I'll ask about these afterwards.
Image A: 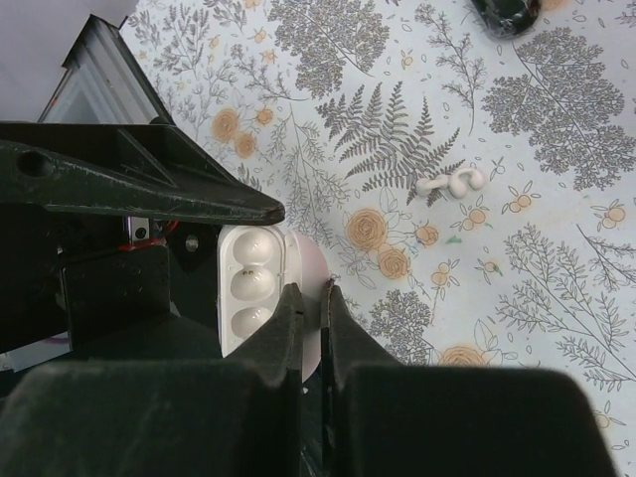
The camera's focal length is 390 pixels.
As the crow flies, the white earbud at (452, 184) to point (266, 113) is 220 mm.
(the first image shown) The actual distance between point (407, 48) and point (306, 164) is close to 144 mm.
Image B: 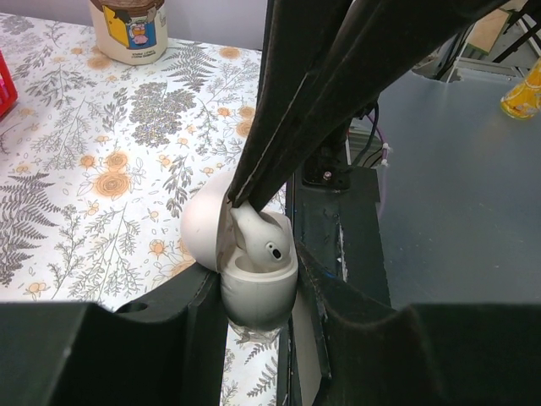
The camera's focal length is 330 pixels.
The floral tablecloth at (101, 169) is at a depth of 453 mm.
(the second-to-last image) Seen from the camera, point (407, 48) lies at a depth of 357 mm.
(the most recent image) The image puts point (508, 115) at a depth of 640 mm.
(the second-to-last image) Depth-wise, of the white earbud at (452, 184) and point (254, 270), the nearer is point (254, 270).
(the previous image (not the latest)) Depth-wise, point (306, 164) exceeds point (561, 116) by 104 mm.
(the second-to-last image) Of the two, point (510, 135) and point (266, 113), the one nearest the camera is point (510, 135).
